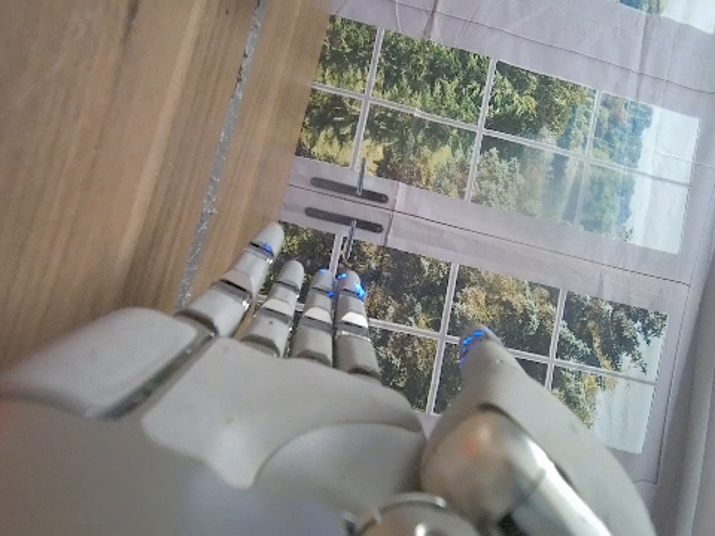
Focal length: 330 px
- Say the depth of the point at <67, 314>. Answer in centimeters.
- Approximately 14.9 centimeters.
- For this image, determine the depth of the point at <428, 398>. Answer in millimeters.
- 535 millimeters or so.
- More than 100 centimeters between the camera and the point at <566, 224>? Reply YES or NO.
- NO
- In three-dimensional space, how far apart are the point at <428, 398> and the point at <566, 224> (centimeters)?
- Around 36.5 centimeters.
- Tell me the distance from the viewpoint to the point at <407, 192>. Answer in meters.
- Close to 0.550 meters.
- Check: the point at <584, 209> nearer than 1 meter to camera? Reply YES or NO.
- YES
